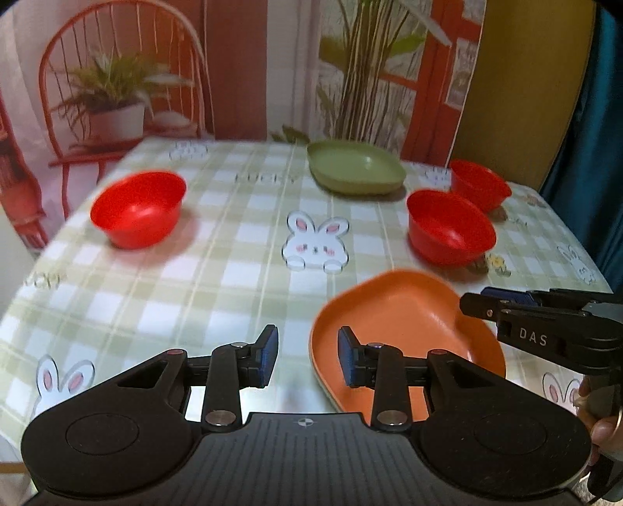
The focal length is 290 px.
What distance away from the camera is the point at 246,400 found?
18.5cm

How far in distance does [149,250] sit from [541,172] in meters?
0.81

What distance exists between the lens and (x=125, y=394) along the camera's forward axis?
0.200 ft

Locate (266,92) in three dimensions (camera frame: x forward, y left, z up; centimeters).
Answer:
(46.6, 7.4, 31.0)

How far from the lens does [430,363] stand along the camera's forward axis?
0.09 metres

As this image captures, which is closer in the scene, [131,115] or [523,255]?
[523,255]

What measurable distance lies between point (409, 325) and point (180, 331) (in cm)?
18.8

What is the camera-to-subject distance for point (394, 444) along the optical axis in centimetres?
5.1

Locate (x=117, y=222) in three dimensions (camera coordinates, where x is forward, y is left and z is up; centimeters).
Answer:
(28.4, 21.6, 4.7)

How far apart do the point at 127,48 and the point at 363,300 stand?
0.56 meters

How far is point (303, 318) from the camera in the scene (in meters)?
0.24

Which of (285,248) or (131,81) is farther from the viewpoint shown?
(131,81)

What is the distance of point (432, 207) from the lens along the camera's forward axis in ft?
1.09

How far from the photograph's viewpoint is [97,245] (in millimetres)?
272

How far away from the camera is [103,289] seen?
0.23 m

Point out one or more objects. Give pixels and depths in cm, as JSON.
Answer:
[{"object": "white rabbit", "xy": [315, 241], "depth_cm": 30.8}, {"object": "worktop", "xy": [218, 273], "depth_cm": 26.6}, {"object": "orange plate", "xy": [405, 323], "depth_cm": 23.6}]

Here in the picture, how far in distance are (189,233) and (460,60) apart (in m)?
0.53

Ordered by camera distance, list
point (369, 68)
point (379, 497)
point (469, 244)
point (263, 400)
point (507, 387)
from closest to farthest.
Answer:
point (379, 497) < point (507, 387) < point (263, 400) < point (469, 244) < point (369, 68)
